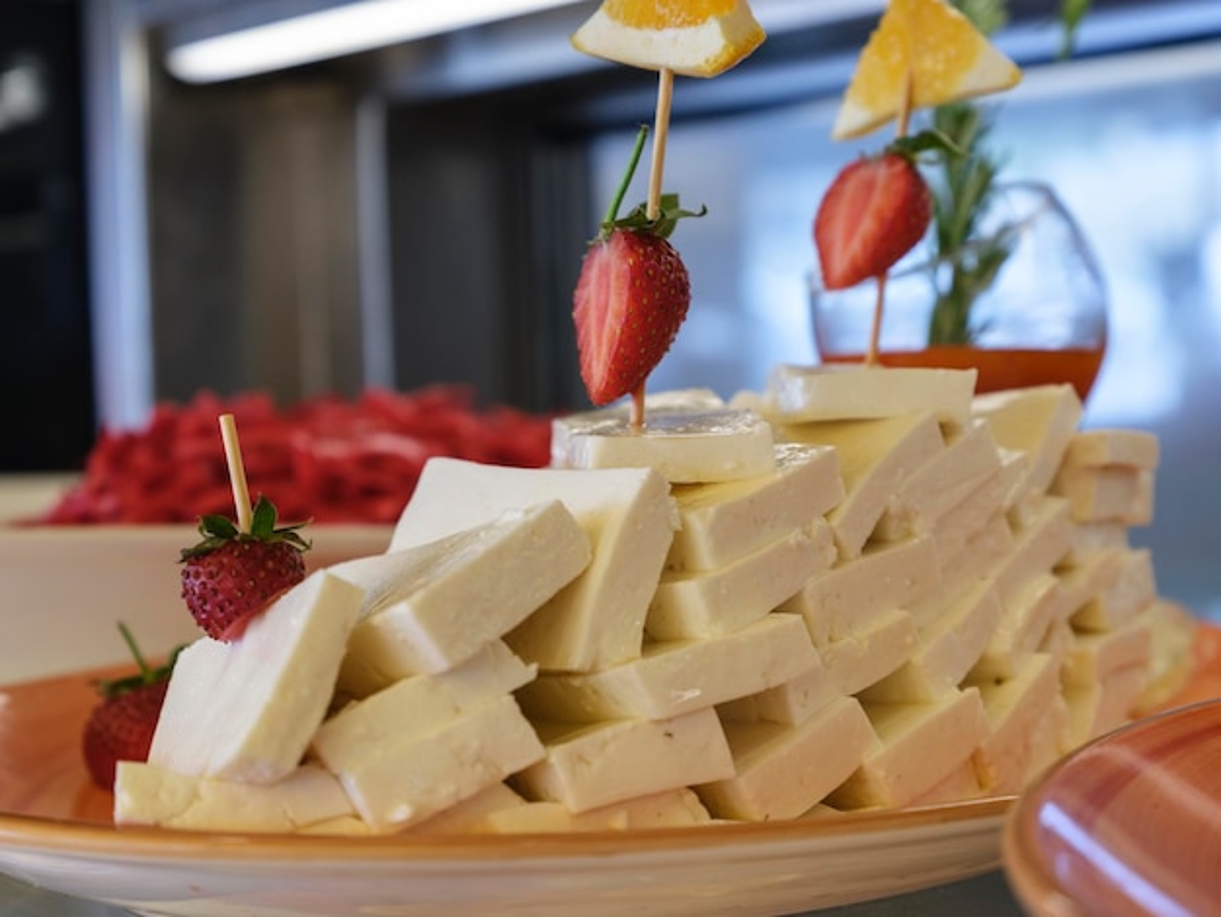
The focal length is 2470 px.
Operator: What would the strawberry on skewer at pixel (629, 295) measure tip to tip? Roughly is fine. Answer in a sentence.
Robot: The true length of the strawberry on skewer at pixel (629, 295), not its pixel size, is 0.07 m.
Operator: I'm curious how wide the strawberry on skewer at pixel (629, 295) is. Roughly is fine. Answer in a sentence.
Robot: The breadth of the strawberry on skewer at pixel (629, 295) is about 0.03 m.
Operator: How far is the glass jar at pixel (999, 315) away from the strawberry on skewer at pixel (629, 295)? Roughly is fine. Answer in a sentence.
Robot: The segment joining the glass jar at pixel (999, 315) and the strawberry on skewer at pixel (629, 295) has a length of 0.27 m.
